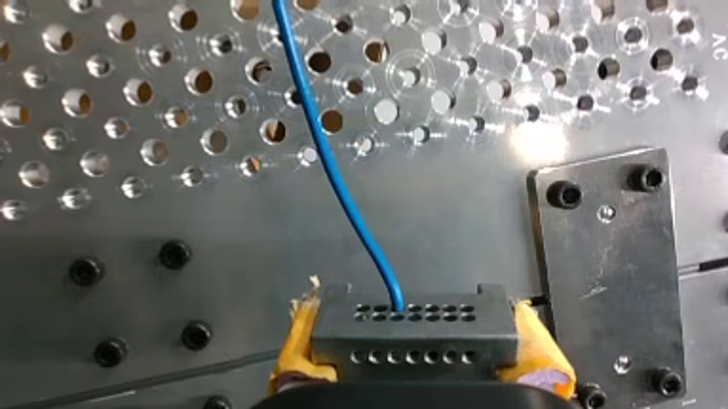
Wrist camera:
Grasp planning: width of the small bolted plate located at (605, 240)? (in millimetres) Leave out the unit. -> 50
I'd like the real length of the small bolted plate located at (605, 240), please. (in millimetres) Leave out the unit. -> 99
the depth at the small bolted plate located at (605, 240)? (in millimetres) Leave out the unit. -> 213
